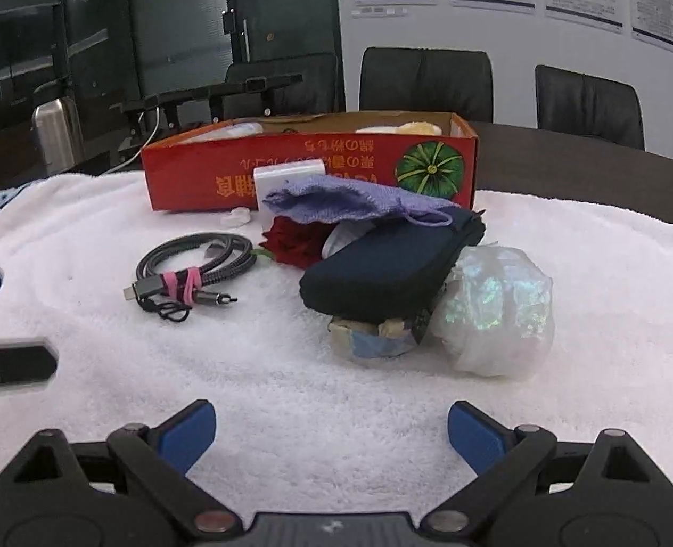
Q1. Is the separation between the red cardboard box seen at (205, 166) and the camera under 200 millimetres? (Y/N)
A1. N.

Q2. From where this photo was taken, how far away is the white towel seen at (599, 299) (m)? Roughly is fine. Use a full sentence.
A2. From where the picture was taken, the white towel seen at (599, 299) is about 0.21 metres away.

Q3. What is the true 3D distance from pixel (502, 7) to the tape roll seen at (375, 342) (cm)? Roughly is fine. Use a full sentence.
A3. A string stretched from pixel (502, 7) to the tape roll seen at (375, 342) would measure 287 centimetres.

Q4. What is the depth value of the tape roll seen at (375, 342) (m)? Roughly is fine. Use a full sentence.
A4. The estimated depth of the tape roll seen at (375, 342) from the camera is 0.18 metres.

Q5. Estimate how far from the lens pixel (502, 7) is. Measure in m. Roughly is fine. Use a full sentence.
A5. Pixel (502, 7) is at a depth of 2.06 metres.

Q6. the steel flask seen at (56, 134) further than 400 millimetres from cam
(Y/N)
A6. Y.

